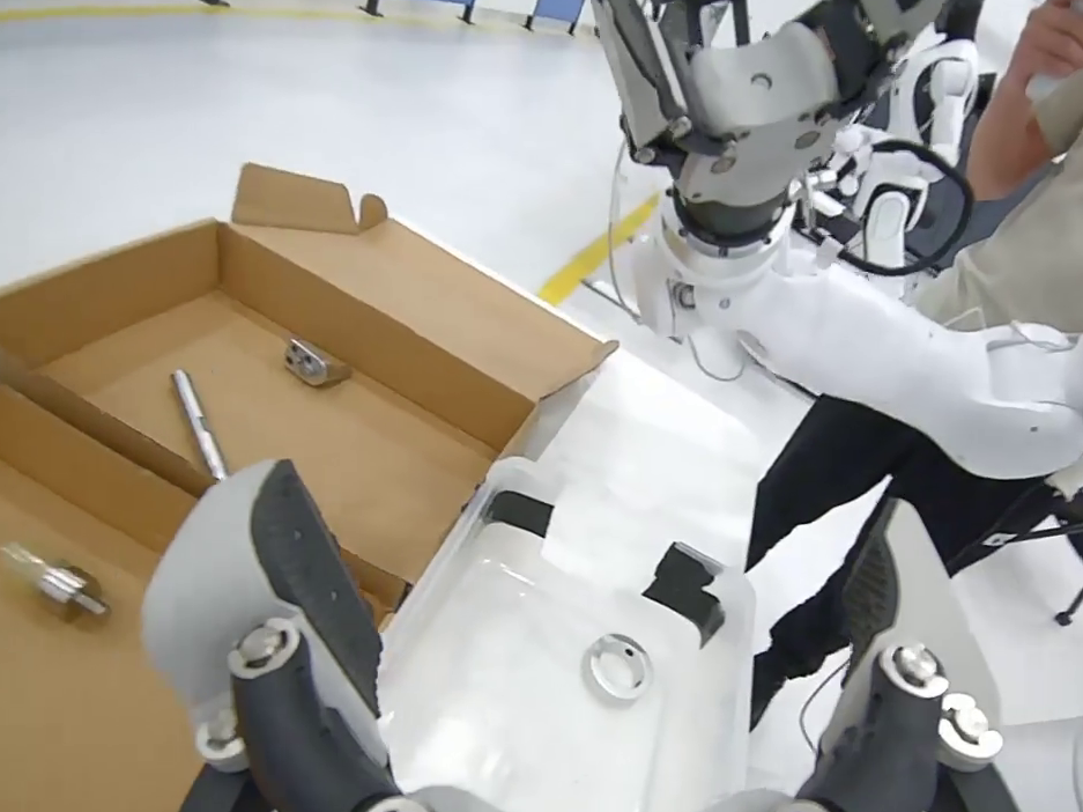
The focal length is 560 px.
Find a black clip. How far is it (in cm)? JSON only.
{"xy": [688, 589], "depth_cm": 39.1}
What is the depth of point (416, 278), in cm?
59.5
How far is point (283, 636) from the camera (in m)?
0.078
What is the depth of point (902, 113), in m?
1.803
